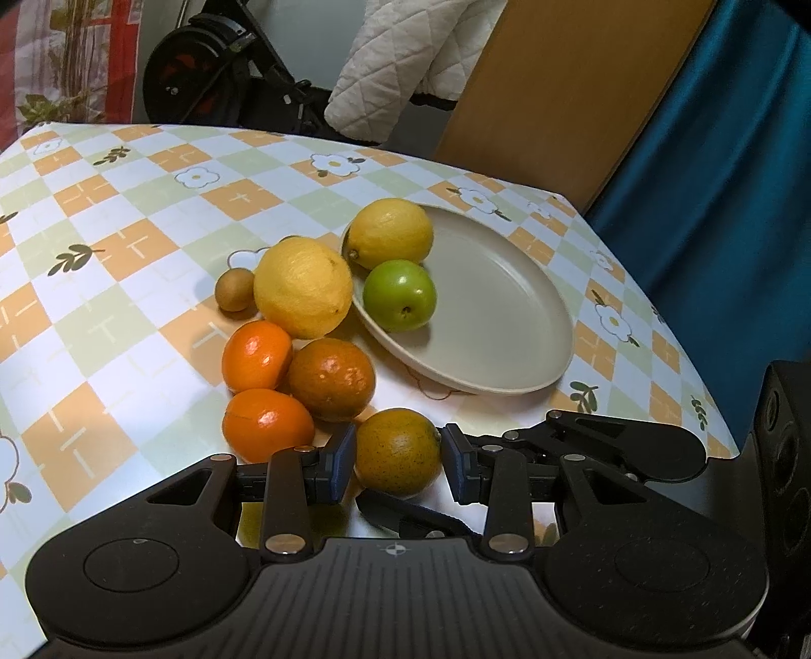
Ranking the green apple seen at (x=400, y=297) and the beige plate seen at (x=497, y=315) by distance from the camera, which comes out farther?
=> Farther: the beige plate
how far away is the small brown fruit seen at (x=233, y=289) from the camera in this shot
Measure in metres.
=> Roughly 0.208m from the viewpoint.
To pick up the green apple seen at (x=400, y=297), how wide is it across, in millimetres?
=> Somewhere near 45mm.
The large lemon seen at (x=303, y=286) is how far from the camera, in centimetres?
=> I'd estimate 18.8cm.
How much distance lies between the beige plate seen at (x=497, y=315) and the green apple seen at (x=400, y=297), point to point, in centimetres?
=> Straight line: 11.0cm.
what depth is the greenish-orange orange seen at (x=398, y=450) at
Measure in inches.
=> It's 5.9in away.
